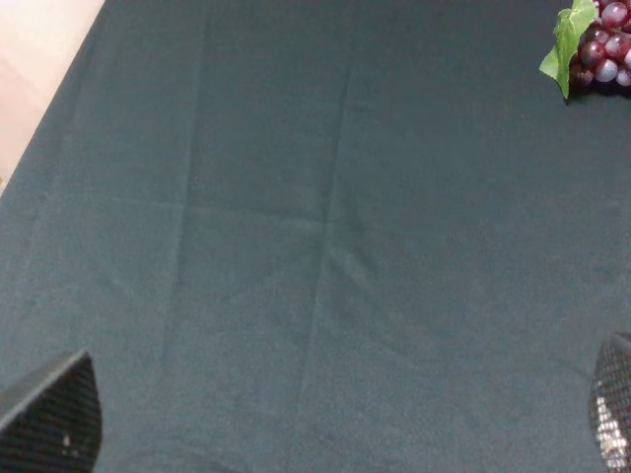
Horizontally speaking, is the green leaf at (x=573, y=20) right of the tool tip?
yes
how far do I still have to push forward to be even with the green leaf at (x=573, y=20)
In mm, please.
roughly 392 mm
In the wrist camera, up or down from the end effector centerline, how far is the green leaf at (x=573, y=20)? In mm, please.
49 mm up
